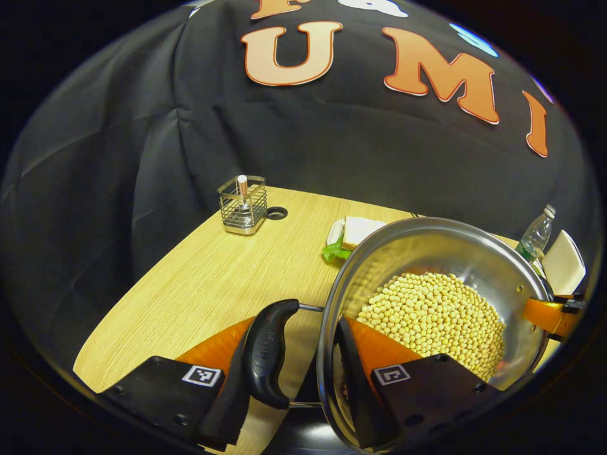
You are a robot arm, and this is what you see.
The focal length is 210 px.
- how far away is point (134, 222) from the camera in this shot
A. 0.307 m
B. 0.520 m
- B
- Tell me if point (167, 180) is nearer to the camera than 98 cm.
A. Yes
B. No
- A
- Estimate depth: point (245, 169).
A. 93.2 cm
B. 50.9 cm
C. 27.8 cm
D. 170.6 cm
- B
